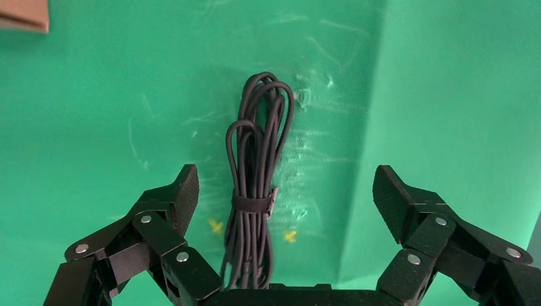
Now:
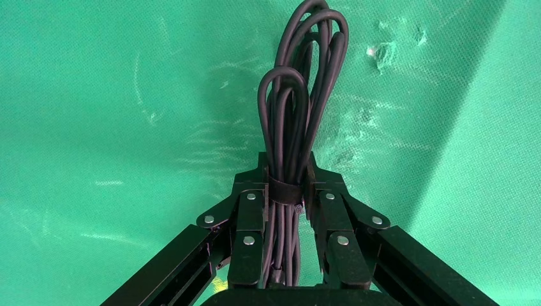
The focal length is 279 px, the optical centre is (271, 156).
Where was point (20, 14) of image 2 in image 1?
[45, 105]
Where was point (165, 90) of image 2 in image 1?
[152, 143]
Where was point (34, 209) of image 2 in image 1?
[64, 244]
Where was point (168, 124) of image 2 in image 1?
[157, 167]
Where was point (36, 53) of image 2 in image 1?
[57, 129]
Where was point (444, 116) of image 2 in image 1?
[357, 134]
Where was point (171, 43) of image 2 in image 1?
[152, 110]
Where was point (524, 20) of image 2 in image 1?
[397, 62]
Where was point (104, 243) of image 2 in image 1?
hidden
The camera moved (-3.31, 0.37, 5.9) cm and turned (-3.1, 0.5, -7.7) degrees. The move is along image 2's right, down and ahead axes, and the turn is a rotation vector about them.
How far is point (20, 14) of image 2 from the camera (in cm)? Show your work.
Match in image 1: (45, 105)
Lens distortion: small
Corrected for the turn = (45, 105) rotated by (3.1, -0.5, 7.7) degrees = (48, 58)
Parallax in y = 58 − 14 = 44 px
Pixels from centre = 58 − 156 = -98 px
Depth = (focal length × move down − pixels from centre × move ahead) / parallax = (279 × 0.37 − (-98) × 5.9) / 44 = (103.23 − (-578.2)) / 44 = 681.43 / 44 = 15.5 cm
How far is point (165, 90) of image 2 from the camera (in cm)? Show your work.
Match in image 1: (152, 143)
Lens distortion: small
Corrected for the turn = (152, 143) rotated by (3.1, -0.5, 7.7) degrees = (152, 112)
Parallax in y = 112 − 90 = 22 px
Pixels from centre = 112 − 156 = -44 px
Depth = (focal length × move down − pixels from centre × move ahead) / parallax = (279 × 0.37 − (-44) × 5.9) / 22 = (103.23 − (-259.6)) / 22 = 362.83 / 22 = 16.5 cm
